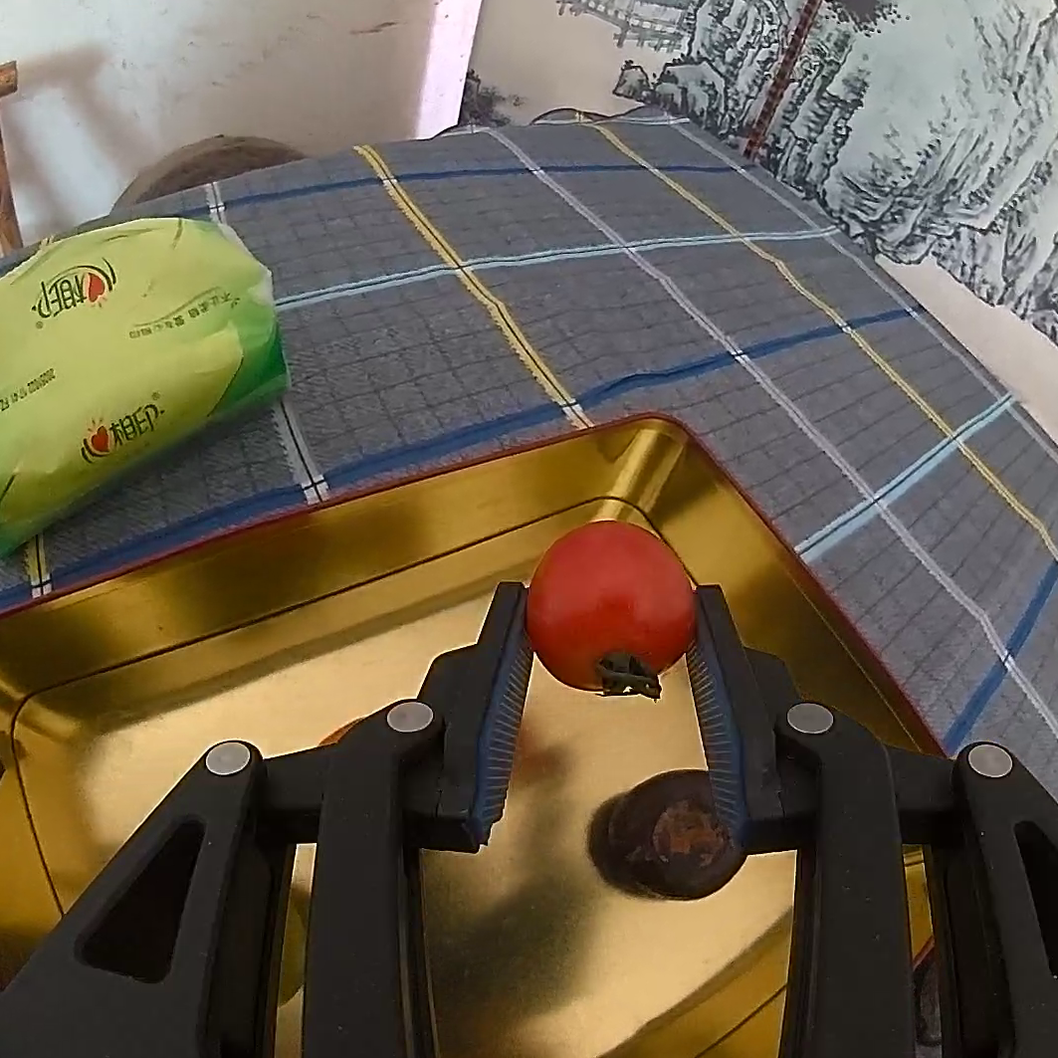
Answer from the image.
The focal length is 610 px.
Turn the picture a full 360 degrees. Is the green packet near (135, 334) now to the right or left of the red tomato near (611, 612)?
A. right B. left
B.
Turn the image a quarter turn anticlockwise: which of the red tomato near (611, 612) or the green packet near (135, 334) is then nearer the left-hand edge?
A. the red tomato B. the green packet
B.
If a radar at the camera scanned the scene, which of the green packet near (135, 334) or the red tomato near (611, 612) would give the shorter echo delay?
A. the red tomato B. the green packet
A.
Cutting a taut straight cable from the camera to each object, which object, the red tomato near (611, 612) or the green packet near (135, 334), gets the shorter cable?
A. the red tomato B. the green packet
A.
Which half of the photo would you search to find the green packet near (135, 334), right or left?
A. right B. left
B.
